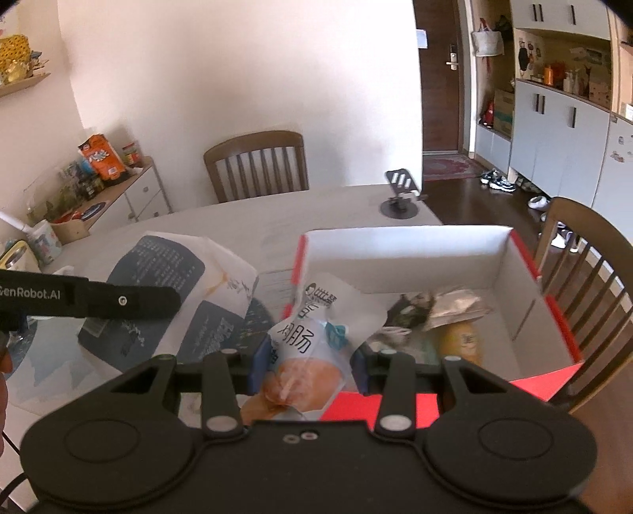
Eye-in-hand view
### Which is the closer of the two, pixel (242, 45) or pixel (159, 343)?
pixel (159, 343)

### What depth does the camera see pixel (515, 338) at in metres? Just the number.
0.301

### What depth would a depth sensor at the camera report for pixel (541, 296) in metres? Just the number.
0.242

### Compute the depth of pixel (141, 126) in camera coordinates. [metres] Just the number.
1.100

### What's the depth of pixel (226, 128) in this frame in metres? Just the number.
1.170

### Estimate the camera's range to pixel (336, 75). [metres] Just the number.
1.039

